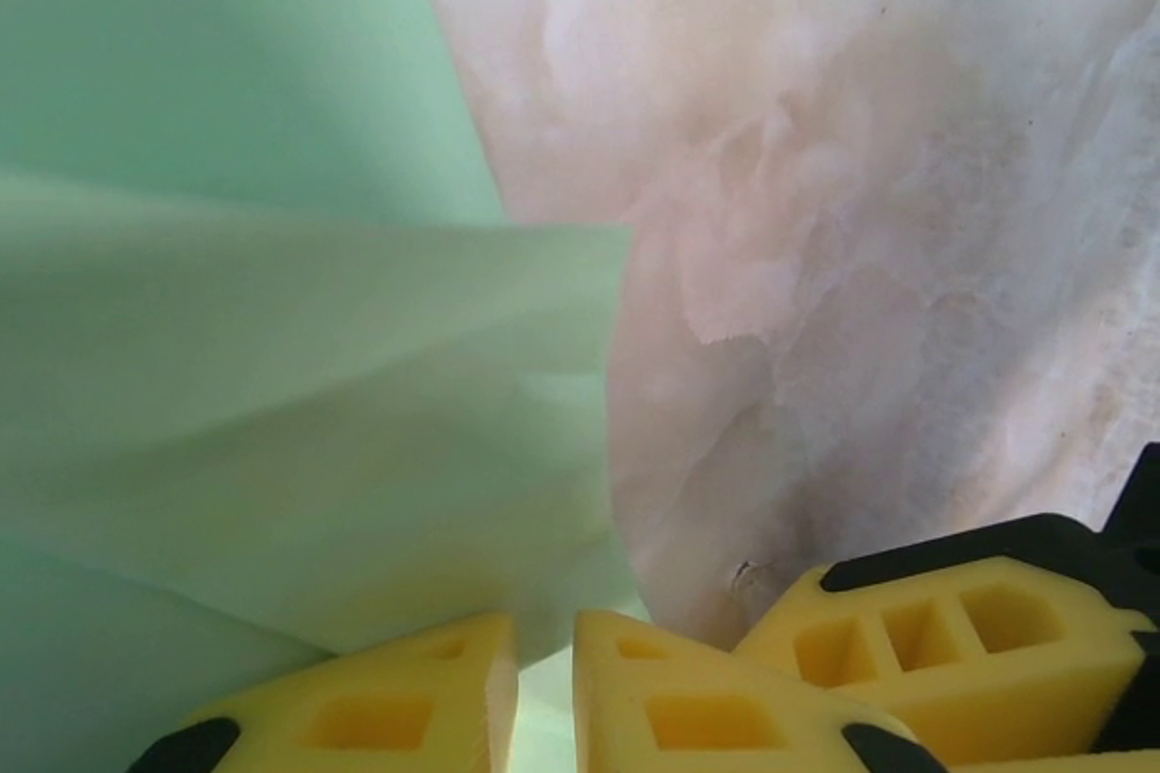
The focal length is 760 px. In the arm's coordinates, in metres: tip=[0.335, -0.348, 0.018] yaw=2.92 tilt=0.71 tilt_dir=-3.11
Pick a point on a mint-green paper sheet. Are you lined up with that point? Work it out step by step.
Mint-green paper sheet: pixel (268, 399)
Spot straight below the gripper: (526, 634)
Error right in the image ≈ -0.029 m
Error up in the image ≈ 0.038 m
Image right, in the arm's axes = (cos(yaw), sin(yaw)) = (cos(2.92), sin(2.92)) = (-0.976, 0.220)
Image up, in the arm's axes = (-sin(yaw), cos(yaw)) = (-0.220, -0.976)
Move = error right * image right + error up * image up = -0.029 * (-0.976, 0.220) + 0.038 * (-0.220, -0.976) = (0.020, -0.043) m
Goal = tip + move = (0.335, -0.348) + (0.020, -0.043) = (0.355, -0.391) m
Length of the move = sqrt(0.020^2 + (-0.043)^2) = 0.047 m
Lined up (within 0.02 m)? 0.047 >= 0.02, so no
